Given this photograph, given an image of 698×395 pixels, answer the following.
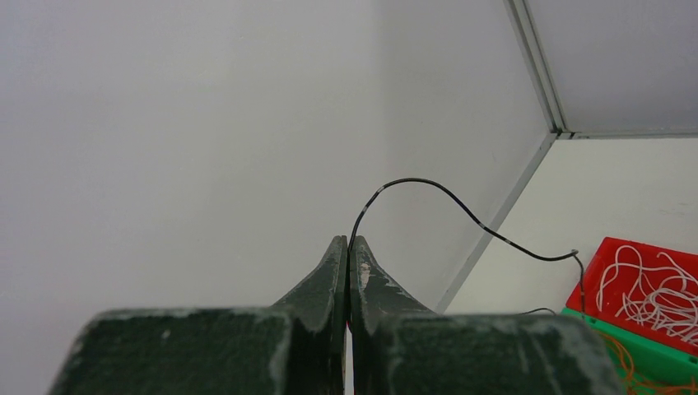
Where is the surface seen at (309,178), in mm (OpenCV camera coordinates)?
(-62, -28, 484)

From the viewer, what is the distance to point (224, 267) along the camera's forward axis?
0.432 metres

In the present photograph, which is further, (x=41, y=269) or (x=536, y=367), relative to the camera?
(x=41, y=269)

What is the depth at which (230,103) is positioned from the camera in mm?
414

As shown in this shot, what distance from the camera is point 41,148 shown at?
1.061 ft

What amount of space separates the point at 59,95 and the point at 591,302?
0.628 metres

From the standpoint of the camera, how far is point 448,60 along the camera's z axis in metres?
0.612

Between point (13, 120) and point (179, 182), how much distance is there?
14.3cm

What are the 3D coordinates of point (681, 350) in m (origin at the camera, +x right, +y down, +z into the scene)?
(0.331, 0.154, 0.357)

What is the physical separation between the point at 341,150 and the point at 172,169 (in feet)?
0.723

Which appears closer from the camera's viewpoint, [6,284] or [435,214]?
[6,284]

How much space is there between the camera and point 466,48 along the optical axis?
2.080ft

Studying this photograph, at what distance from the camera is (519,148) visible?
0.764 meters

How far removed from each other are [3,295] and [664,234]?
794mm

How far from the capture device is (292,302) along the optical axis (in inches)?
3.17

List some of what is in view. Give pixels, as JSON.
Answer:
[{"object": "black strand", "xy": [445, 190]}]

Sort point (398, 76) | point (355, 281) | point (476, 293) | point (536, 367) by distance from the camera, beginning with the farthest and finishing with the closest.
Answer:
point (476, 293) → point (398, 76) → point (355, 281) → point (536, 367)

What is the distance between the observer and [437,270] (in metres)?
0.653
